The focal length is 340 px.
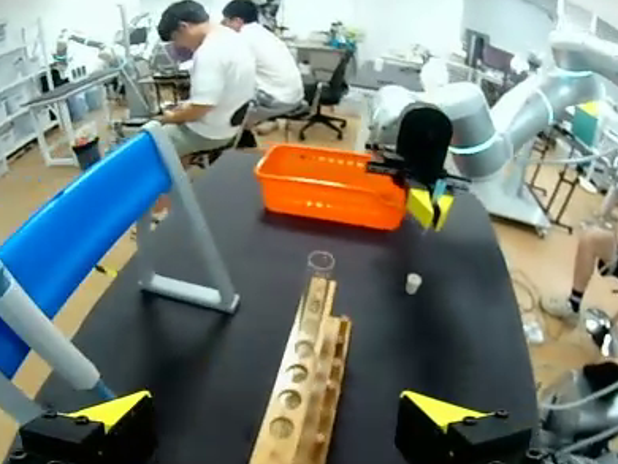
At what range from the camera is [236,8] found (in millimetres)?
1818

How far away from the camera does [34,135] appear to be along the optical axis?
10.421ft

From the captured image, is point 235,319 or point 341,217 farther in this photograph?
point 341,217

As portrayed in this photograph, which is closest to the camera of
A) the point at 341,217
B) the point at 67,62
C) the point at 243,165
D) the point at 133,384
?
the point at 133,384

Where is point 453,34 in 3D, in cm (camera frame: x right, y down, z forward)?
(220.6, -299.8, 406.2)

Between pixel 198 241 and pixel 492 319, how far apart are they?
18.20 inches

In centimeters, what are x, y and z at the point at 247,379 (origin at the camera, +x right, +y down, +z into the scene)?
(-7.3, 18.1, 38.2)

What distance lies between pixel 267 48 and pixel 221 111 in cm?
68.7

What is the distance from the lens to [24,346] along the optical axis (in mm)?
163

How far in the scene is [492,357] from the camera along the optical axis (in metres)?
0.42

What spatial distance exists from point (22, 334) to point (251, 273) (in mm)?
391

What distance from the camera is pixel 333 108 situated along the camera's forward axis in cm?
368.7

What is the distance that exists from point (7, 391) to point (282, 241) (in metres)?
0.49

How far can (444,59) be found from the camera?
430.5 cm

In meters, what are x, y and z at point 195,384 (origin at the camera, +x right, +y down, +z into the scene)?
(-0.138, 0.187, 0.368)

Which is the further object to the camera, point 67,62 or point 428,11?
point 428,11

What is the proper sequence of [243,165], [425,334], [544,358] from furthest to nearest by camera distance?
1. [544,358]
2. [243,165]
3. [425,334]

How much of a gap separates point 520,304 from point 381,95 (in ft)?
5.01

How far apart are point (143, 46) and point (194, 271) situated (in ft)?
11.23

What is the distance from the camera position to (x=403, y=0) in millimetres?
3888

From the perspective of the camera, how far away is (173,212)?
0.65 m

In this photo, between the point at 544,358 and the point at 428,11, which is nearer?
the point at 544,358

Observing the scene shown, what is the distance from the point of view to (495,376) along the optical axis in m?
0.40
